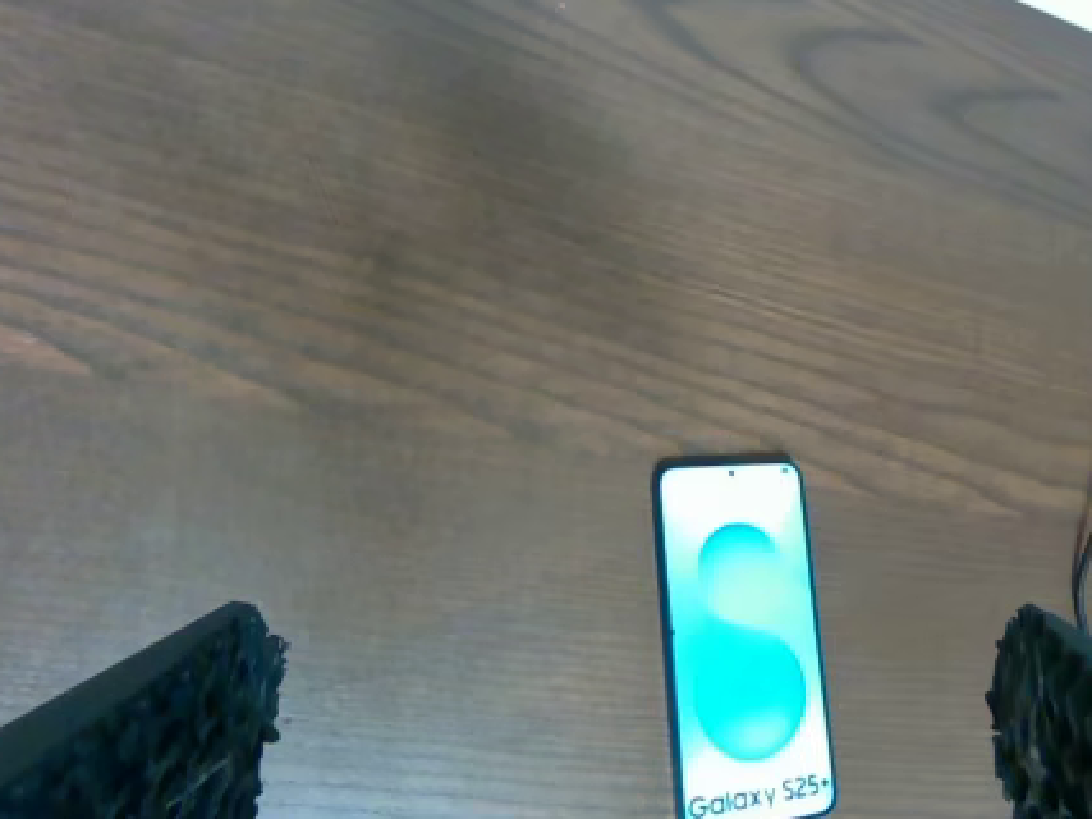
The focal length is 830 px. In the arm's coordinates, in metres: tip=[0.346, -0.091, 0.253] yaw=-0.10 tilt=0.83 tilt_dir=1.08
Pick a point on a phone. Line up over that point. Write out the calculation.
Phone: pixel (753, 763)
Spot straight below the gripper: (382, 618)
Offset right in the image ≈ 0.160 m
Offset up in the image ≈ -0.059 m
Image right, in the arm's axes = (cos(yaw), sin(yaw)) = (cos(-0.10), sin(-0.10)) = (0.995, -0.100)
Image up, in the arm's axes = (-sin(yaw), cos(yaw)) = (0.100, 0.995)
Move = offset right × image right + offset up × image up = 0.160 × (0.995, -0.100) + (-0.059) × (0.100, 0.995) = (0.153, -0.075) m
Goal = tip + move = (0.346, -0.091) + (0.153, -0.075) = (0.499, -0.166) m
Length of the move = √(0.153² + (-0.075)²) = 0.170 m
Lined up before moving (within 0.02 m)? 0.170 ≥ 0.02, so no
